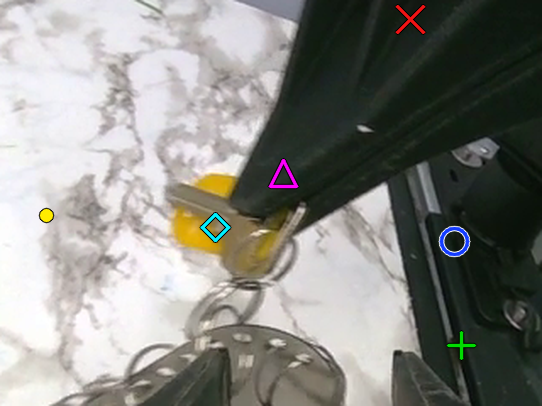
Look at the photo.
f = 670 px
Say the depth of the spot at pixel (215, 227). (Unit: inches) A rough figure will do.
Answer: 7 inches.
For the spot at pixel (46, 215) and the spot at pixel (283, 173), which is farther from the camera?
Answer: The spot at pixel (46, 215) sits farther back.
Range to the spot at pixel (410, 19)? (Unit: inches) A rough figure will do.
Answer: It's 6 inches away.
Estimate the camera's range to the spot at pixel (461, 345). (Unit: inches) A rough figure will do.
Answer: It's 16 inches away.
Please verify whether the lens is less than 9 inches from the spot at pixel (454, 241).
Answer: no
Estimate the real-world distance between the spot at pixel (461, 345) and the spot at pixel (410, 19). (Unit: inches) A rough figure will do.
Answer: 12 inches or so.
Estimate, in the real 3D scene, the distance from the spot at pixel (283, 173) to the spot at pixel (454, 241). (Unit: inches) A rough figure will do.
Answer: Roughly 14 inches in a straight line.
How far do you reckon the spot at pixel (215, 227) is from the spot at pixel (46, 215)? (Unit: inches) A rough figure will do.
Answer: Roughly 9 inches in a straight line.
